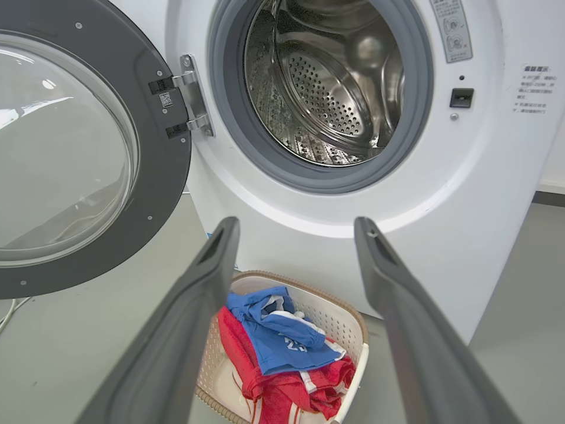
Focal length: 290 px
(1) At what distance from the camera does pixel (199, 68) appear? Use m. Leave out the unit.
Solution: 0.482
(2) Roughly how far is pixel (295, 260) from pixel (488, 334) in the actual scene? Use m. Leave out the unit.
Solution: 0.424
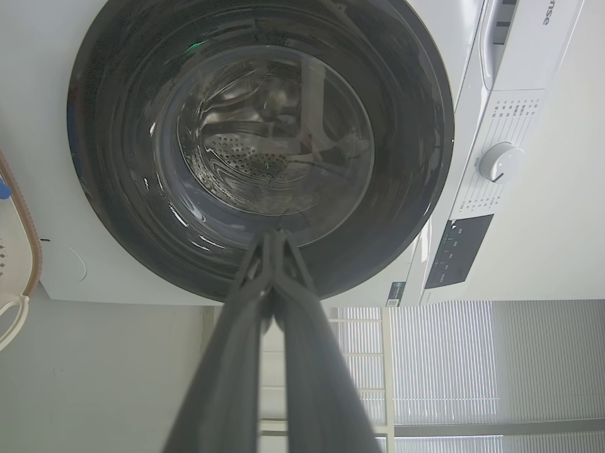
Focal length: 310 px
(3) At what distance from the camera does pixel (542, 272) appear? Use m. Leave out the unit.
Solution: 0.650
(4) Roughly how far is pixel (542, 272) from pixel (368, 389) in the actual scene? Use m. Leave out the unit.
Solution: 1.358
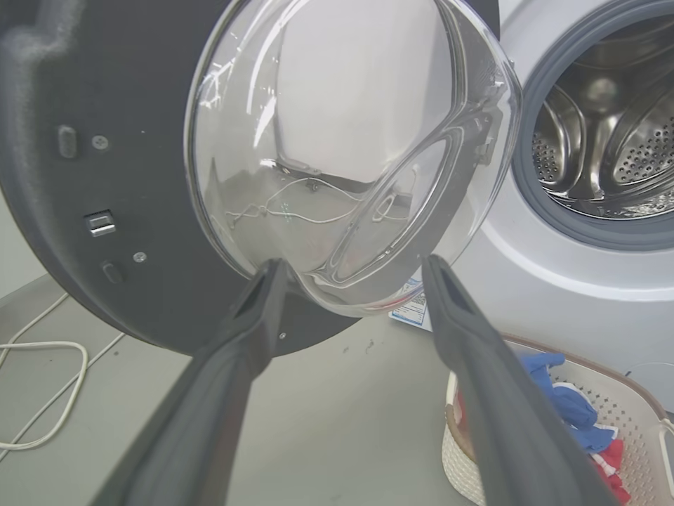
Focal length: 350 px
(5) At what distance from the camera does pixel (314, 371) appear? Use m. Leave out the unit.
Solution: 0.694
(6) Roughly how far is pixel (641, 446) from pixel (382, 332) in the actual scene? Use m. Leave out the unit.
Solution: 0.472
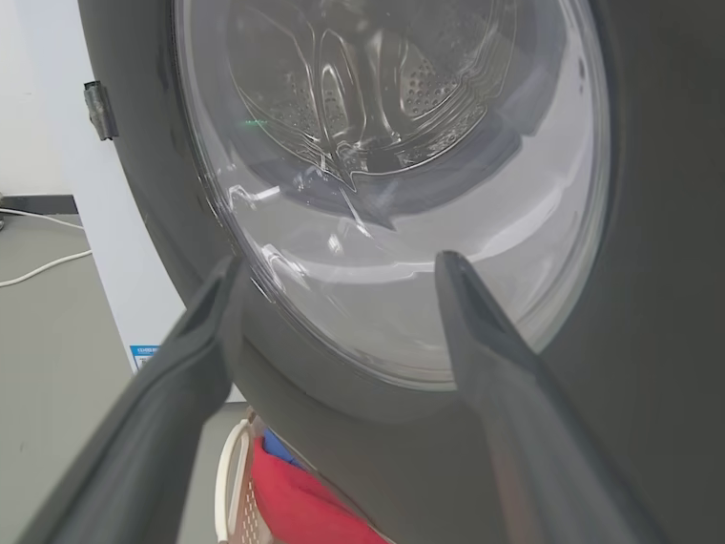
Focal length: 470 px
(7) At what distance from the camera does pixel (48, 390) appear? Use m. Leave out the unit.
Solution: 0.706
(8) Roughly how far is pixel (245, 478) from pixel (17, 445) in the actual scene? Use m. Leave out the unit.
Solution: 0.392
